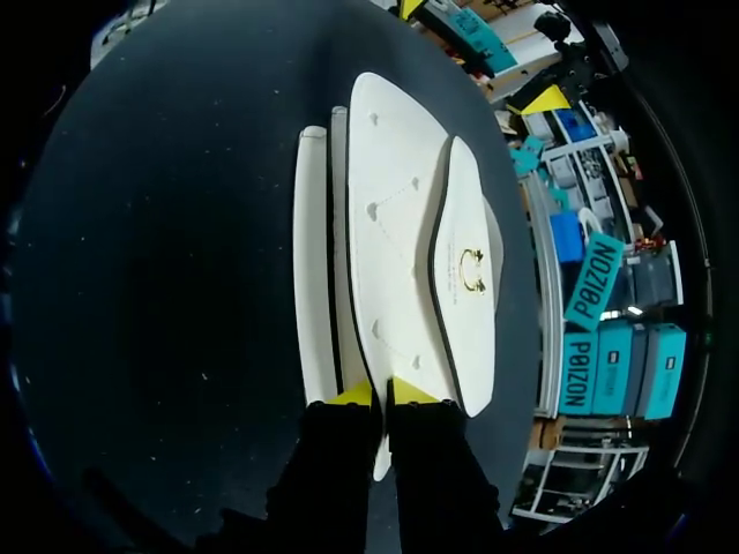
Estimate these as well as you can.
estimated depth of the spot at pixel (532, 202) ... 795 millimetres.
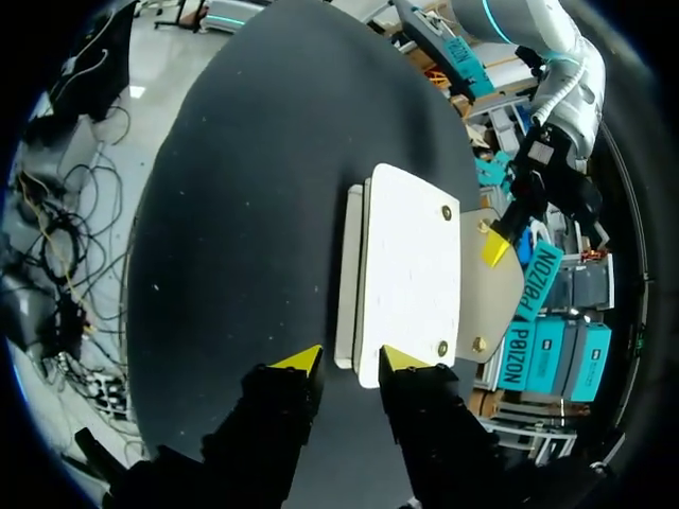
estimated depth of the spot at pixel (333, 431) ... 206 millimetres.
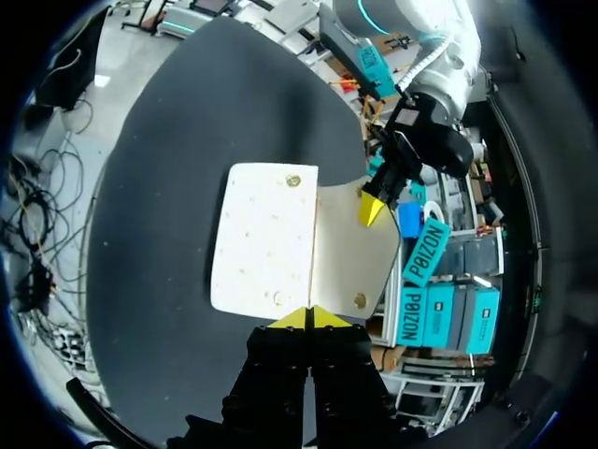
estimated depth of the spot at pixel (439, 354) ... 2084 millimetres.
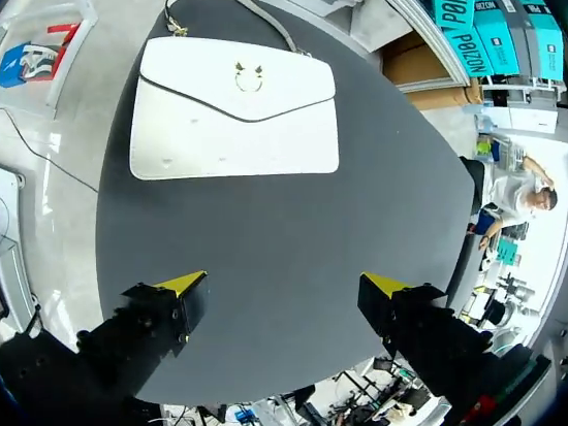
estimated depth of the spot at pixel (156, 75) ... 126 millimetres.
